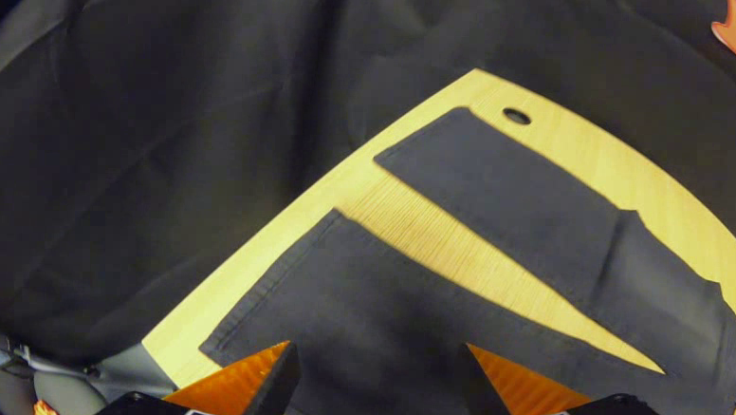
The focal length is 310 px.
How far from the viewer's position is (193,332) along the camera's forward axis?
0.684ft

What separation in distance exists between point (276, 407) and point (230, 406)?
2.5cm

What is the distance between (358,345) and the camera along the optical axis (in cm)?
21.5

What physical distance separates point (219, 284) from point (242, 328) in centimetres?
5.2

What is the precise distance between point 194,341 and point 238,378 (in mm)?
149

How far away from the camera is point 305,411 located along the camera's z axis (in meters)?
0.174

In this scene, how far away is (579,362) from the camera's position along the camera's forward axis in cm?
19.8

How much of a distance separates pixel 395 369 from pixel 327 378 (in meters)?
0.053

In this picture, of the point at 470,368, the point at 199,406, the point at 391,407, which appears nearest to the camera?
the point at 199,406

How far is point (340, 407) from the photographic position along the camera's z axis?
0.587 feet

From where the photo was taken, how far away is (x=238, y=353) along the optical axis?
0.202 m

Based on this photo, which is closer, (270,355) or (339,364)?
(270,355)

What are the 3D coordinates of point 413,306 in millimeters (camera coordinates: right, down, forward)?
(38, 94, 240)

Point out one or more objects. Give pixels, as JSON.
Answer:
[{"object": "bench", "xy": [435, 243]}]

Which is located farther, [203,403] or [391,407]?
[391,407]

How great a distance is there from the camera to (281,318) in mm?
226

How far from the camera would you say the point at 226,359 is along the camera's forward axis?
0.645 ft

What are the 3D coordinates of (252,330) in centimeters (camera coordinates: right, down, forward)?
(-9.5, 11.3, 21.6)
